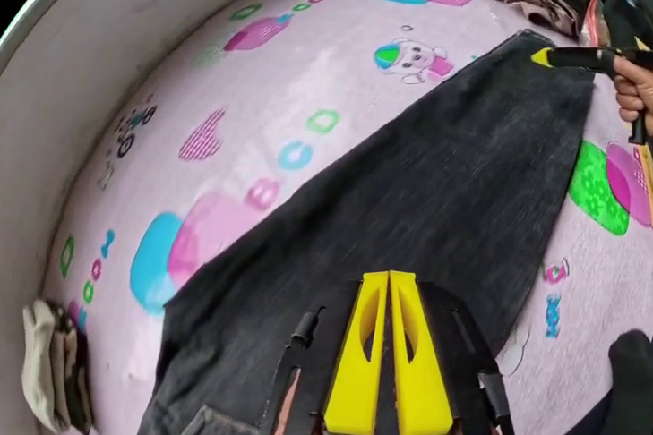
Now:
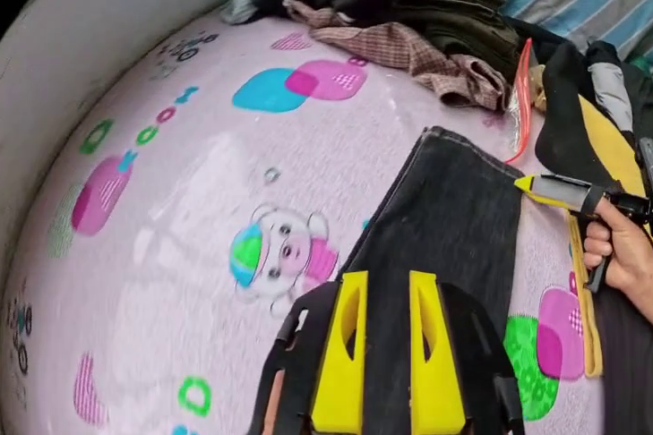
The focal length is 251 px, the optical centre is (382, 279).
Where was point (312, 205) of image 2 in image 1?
[435, 43]
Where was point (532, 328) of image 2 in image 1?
[602, 157]
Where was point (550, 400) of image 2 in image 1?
[622, 225]
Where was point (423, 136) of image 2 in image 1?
[517, 33]
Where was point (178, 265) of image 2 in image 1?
[331, 57]
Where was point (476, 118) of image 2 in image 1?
[555, 37]
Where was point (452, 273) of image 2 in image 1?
[536, 95]
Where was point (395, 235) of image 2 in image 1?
[494, 66]
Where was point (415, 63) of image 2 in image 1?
out of view
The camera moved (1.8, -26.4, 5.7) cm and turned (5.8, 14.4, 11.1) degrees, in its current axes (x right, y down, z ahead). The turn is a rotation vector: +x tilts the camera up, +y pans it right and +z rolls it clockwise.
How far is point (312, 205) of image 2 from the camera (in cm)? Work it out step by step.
Match in image 1: (435, 43)
Lens distortion: too large to triangulate
Depth ~ 27.4 cm
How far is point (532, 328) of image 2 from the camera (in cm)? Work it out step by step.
Match in image 1: (602, 157)
Lens distortion: too large to triangulate
Depth ~ 28.8 cm
